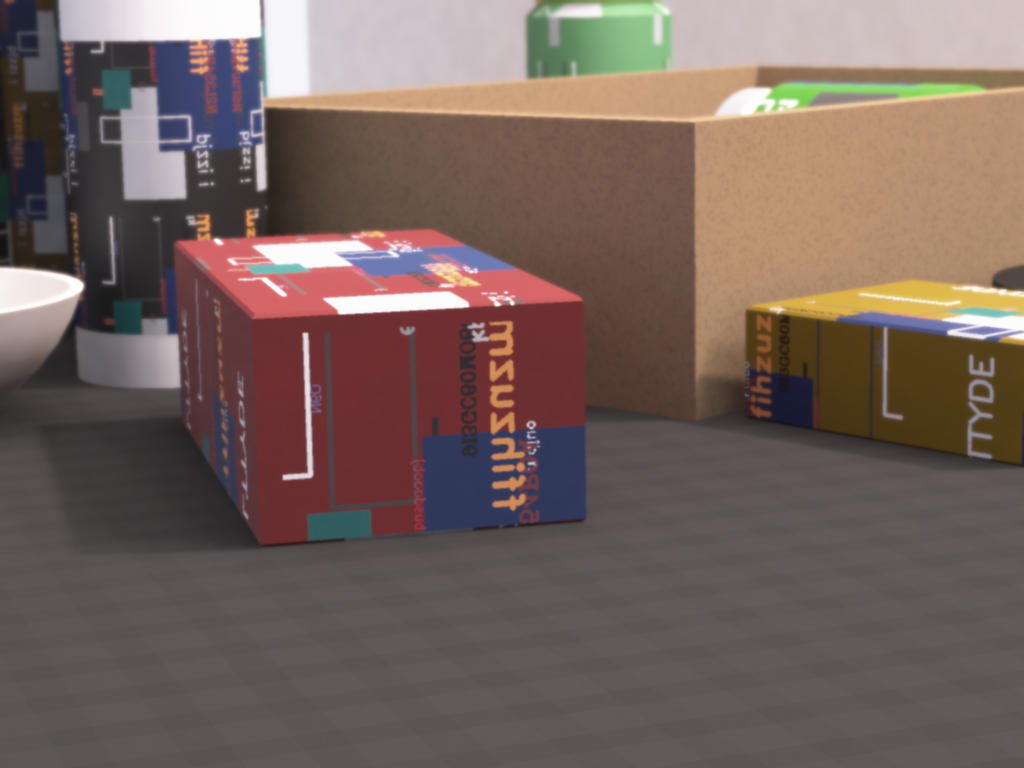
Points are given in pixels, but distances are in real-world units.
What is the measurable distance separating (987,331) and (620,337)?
0.103 m

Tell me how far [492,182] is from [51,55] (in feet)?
0.712

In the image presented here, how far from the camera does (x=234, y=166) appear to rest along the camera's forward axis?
624 mm

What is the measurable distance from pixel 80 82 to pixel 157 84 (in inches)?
0.94

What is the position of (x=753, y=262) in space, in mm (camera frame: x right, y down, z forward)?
(62, -31, 577)

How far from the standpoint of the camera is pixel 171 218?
2.023 feet

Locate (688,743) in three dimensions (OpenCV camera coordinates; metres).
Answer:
(0.026, 0.052, 0.327)

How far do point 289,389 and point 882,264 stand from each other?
23.6 centimetres

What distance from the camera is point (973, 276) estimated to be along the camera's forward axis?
0.660 m

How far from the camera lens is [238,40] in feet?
2.036

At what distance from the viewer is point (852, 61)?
170.86 inches

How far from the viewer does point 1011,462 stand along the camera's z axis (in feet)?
1.663

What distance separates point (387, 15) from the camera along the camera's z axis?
560.4 centimetres

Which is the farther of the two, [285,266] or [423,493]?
[285,266]

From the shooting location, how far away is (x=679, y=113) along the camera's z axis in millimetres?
856

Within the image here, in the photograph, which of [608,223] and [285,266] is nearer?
[285,266]
